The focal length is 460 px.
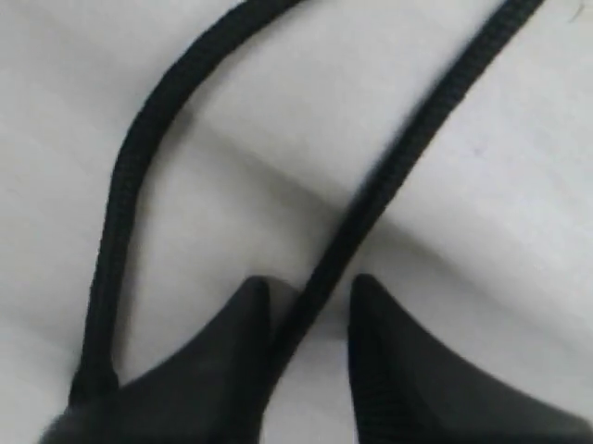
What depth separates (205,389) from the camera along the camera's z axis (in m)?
0.07

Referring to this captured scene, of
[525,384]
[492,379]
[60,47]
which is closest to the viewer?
[492,379]

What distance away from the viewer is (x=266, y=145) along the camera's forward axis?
4.51 inches

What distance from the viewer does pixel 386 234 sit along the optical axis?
12.0 cm

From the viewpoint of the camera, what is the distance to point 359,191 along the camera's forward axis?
11.7cm

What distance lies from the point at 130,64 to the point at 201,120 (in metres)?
0.02

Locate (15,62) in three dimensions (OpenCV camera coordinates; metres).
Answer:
(-0.067, -0.034, 0.111)

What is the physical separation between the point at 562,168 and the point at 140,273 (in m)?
0.11

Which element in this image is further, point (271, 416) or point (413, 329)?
point (271, 416)

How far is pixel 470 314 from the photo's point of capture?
0.13 metres

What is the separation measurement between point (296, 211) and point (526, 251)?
2.40 inches

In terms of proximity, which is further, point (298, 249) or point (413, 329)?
point (298, 249)

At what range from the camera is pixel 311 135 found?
0.11m

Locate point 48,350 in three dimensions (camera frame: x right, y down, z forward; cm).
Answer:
(-7.1, 4.2, 13.2)

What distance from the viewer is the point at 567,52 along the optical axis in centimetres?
10.7

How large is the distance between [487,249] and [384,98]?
48 millimetres

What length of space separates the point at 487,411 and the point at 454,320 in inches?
2.79

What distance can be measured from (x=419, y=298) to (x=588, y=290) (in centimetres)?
4.5

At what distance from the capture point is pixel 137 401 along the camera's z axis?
6.1cm

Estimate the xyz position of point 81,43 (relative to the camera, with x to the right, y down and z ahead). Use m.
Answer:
(-0.051, -0.038, 0.109)

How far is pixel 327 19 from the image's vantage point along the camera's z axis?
10.6 cm

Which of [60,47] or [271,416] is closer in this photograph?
[60,47]

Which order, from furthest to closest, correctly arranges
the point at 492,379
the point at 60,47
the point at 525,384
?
the point at 525,384, the point at 60,47, the point at 492,379
